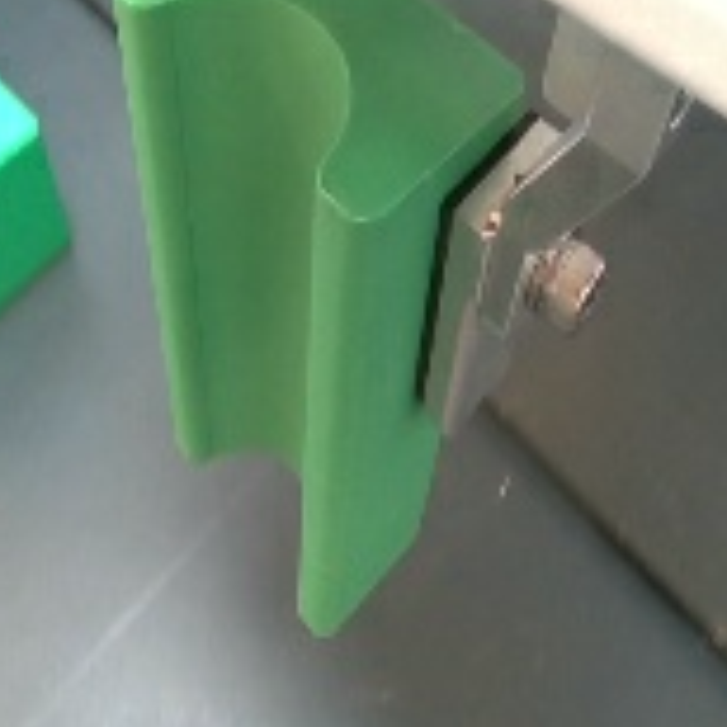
How far from the camera would you say the spot at pixel (285, 158) is (inches)? Answer: 5.6 inches
i need the depth for the spot at pixel (578, 502)
(in inches) Answer: 11.0 inches
Please compute the straight-line distance between the spot at pixel (247, 158) and the spot at pixel (134, 59). (in inches) Answer: 1.0 inches
What's nearer the camera in this picture, the spot at pixel (247, 568) or the spot at pixel (134, 59)? Answer: the spot at pixel (134, 59)
